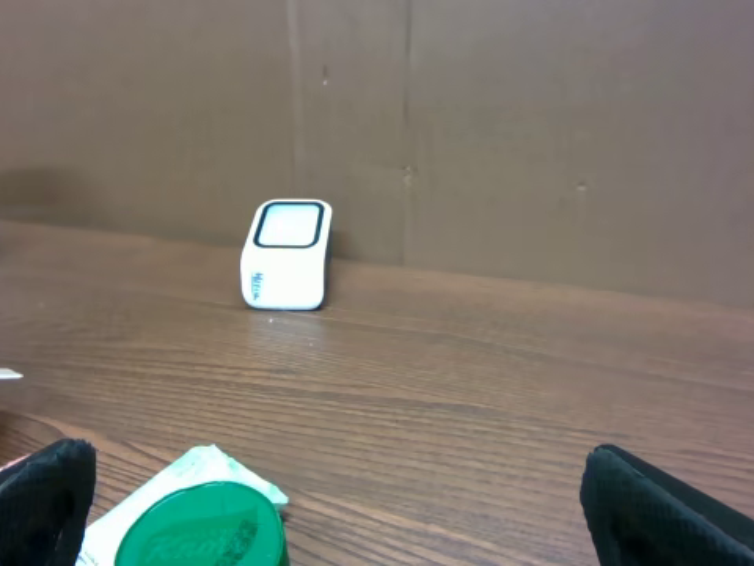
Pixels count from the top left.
**Question:** Does reaching the green lid at (201, 527) mean moving the hand left or right?
1. left 2. right
**Answer:** 1

**Question:** Does reaching the scanner at (288, 253) mean moving the hand left or right?
1. right 2. left
**Answer:** 2

**Question:** fingertips to the scanner at (288, 253), forward component along the gripper's axis only?
1. 23.5 inches 2. 46.3 inches 3. 33.0 inches 4. 16.8 inches
**Answer:** 4

**Question:** Measured only along the gripper's pointing direction, how far away from the fingertips is the green lid at (201, 527)?
1. 3.0 inches 2. 5.7 inches
**Answer:** 1

